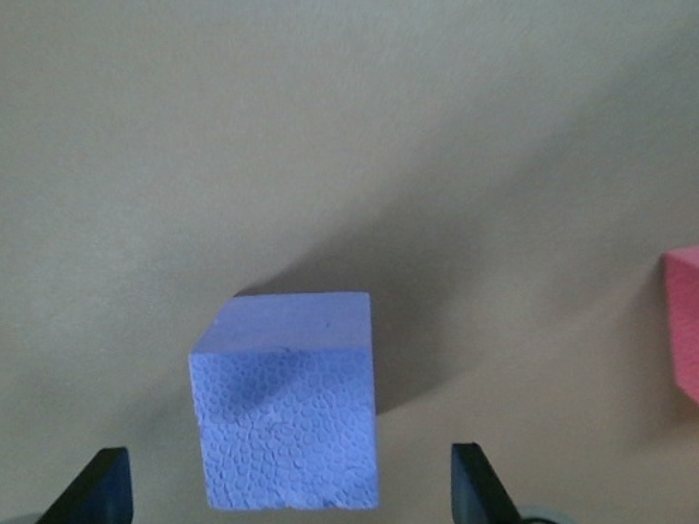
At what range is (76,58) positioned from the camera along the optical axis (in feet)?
0.667

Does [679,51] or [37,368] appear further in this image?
[37,368]

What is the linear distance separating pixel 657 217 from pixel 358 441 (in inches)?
5.78

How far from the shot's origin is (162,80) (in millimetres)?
205

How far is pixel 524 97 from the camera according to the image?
204 mm

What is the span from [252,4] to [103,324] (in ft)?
0.472

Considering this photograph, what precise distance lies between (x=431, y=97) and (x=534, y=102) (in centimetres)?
3.8

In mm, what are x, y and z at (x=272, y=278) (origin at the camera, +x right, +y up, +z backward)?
(-32, -7, -223)

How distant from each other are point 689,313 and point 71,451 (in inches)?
10.52

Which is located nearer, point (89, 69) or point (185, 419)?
point (89, 69)

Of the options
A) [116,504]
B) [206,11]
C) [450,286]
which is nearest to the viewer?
[116,504]

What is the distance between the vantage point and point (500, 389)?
0.767ft

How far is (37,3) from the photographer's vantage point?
0.199 metres

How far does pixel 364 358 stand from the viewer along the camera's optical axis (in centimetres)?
15.7

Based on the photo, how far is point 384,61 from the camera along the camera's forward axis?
7.95 inches

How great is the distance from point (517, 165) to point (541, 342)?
0.074 meters

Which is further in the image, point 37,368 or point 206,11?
point 37,368

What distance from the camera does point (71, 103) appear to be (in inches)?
8.16

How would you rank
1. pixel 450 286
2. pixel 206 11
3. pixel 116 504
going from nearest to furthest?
pixel 116 504
pixel 206 11
pixel 450 286

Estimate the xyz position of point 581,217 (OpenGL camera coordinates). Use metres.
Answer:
(0.090, 0.017, -0.216)

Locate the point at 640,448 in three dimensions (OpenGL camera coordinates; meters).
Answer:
(0.125, -0.081, -0.239)

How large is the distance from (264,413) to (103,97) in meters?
0.137

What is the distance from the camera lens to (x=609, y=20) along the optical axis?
0.647ft
